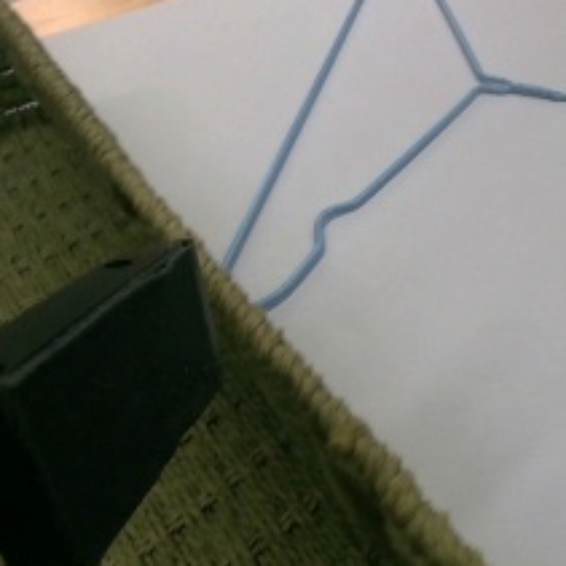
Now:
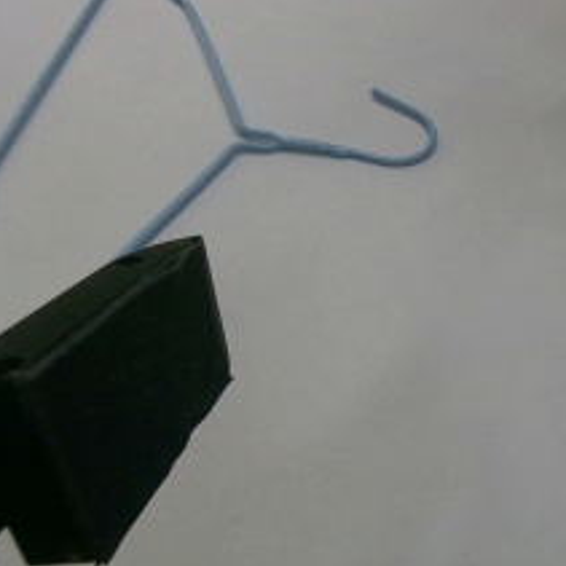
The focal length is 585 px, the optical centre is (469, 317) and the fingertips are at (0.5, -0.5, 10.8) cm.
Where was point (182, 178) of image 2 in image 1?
[439, 109]
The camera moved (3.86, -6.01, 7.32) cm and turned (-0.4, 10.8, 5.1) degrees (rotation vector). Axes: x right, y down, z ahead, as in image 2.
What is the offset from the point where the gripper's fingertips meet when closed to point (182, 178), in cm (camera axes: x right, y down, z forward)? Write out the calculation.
Same point in image 1: (439, 109)
Lens distortion: small
Without the rotation = (439, 109) rotated by (0.4, -10.8, -5.1) degrees = (306, 106)
Disparity in x = 306 − 182 = 124 px
Pixels from centre = 306 − 469 = -163 px
Depth = (focal length × move right − pixels from centre × move ahead) ÷ disparity = (585 × 3.86 − (-163) × 7.32) ÷ 124 = (2258.1 − (-1193.16)) ÷ 124 = 3451.26 ÷ 124 = 27.8 cm
Right of the camera ≈ -13.8 cm
Down from the camera ≈ -6.6 cm
From the fingertips = (right, down, depth) − fingertips = (-13.8, -6.6, 27.8) − (0.5, -0.5, 10.8) = (-14.3, -6.1, 17.0) cm
If I closed now, would that point be between the fingertips? no
